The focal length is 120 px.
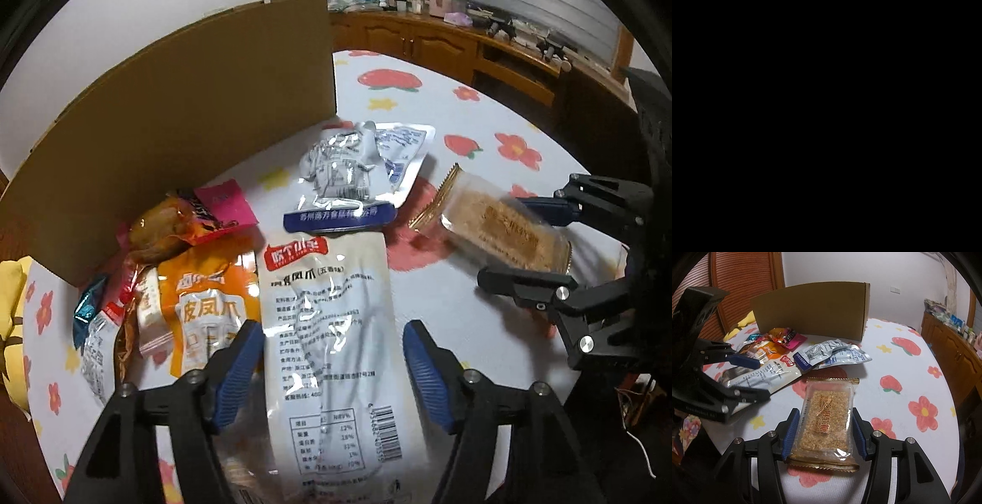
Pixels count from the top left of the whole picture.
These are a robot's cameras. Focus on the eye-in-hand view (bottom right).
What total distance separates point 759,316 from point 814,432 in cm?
33.6

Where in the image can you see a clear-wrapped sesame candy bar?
(825, 422)

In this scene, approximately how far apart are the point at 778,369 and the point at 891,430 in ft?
0.532

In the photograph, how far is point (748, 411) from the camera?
13.4 cm

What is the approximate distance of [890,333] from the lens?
26.0cm

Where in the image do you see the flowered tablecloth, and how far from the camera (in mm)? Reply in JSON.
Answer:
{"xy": [895, 360], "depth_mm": 182}

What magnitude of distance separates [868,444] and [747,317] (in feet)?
2.915

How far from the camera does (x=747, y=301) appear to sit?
2.322 ft

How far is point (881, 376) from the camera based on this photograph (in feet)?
0.522

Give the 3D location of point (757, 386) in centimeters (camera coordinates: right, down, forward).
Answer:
(-9.0, 0.9, 14.4)

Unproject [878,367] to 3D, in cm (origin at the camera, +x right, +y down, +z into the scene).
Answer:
(8.5, -2.0, 17.2)

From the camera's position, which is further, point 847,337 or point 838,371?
point 847,337

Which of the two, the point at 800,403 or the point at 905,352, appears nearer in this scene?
the point at 800,403

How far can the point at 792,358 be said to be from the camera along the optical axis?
18.1cm

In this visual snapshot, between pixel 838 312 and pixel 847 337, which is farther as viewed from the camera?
pixel 847 337

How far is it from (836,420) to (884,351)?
17.9 centimetres

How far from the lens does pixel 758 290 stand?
2.497ft

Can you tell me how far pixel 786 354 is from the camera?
20.0 centimetres

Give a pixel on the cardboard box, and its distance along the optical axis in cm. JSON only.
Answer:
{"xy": [811, 310], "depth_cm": 21.4}

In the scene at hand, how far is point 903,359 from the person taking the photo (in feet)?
0.607
